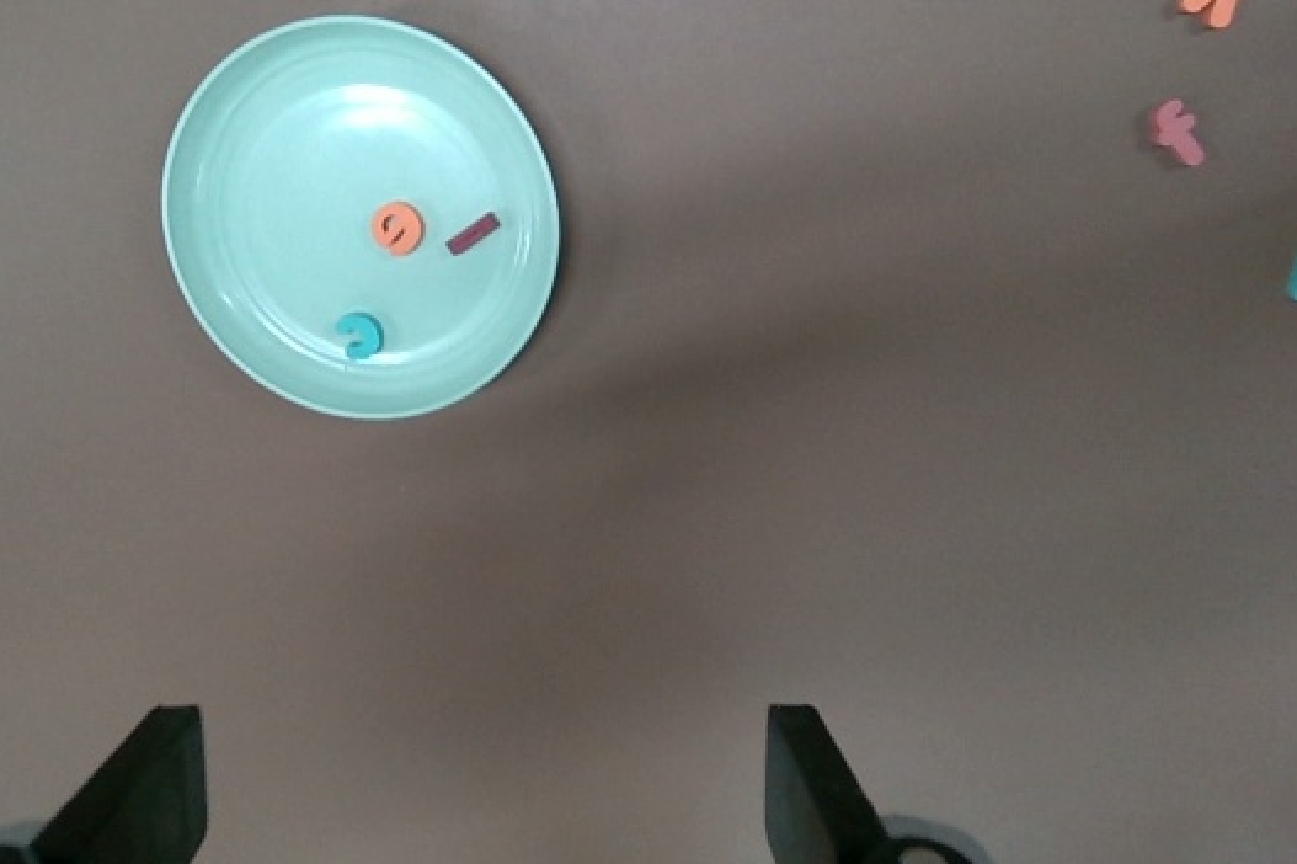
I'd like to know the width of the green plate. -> 19.7 cm
